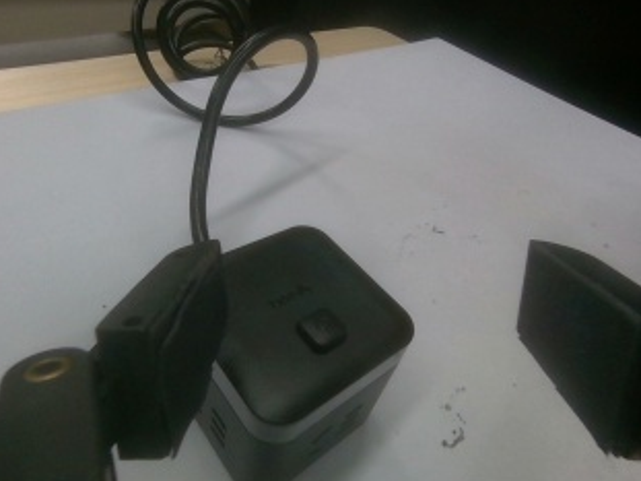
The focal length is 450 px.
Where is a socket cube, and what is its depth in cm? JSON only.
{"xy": [304, 335], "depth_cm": 12.8}
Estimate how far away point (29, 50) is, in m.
1.25
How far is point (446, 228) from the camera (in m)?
0.28
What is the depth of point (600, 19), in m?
0.58
